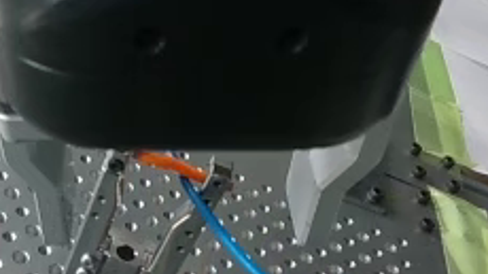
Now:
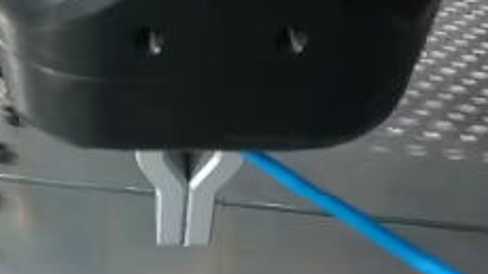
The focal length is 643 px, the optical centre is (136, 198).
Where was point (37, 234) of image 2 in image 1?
out of view
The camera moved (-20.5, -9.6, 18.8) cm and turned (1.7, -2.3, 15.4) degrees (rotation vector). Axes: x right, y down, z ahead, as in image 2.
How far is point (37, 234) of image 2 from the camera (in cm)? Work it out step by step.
Same point in image 1: out of view, so can't triangulate
Depth ≈ 26.6 cm
